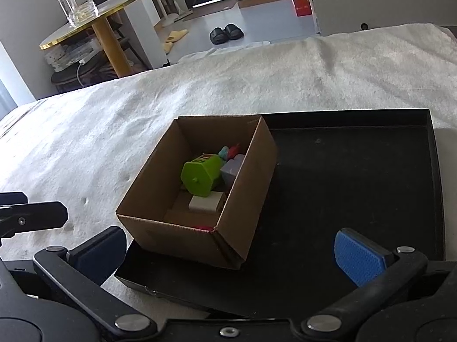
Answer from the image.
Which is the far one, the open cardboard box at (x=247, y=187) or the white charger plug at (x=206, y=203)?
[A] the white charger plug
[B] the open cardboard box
[A]

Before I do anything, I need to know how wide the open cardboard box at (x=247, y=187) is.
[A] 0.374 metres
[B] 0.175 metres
[B]

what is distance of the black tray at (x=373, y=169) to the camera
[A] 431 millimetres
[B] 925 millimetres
[A]

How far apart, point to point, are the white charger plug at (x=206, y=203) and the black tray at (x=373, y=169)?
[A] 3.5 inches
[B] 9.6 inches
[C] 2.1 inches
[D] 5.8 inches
[B]

